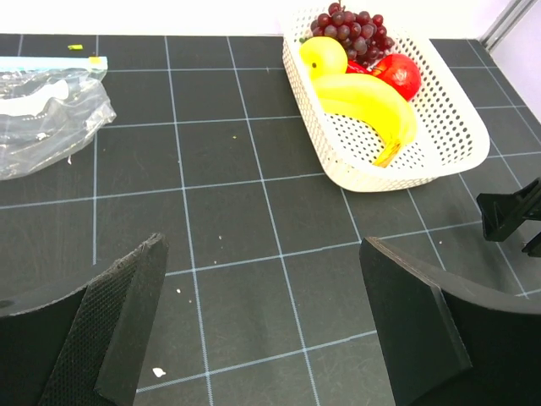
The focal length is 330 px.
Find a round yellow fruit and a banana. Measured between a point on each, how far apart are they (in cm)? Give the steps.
Round yellow fruit: at (321, 55), depth ≈ 48.0 cm
Banana: at (368, 101), depth ≈ 47.8 cm
Gap across the image ≈ 9.6 cm
Depth gap = 48.0 - 47.8 = 0.2 cm
Distance = sqrt(gap across the image^2 + depth gap^2) = sqrt(9.6^2 + 0.2^2) = 9.6 cm
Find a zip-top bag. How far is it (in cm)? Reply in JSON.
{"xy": [59, 127], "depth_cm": 40.9}
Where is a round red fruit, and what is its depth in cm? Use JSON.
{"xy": [399, 76], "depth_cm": 49.4}
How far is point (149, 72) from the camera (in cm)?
50.3
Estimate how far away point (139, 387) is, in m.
0.312
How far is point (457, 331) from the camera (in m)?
0.075
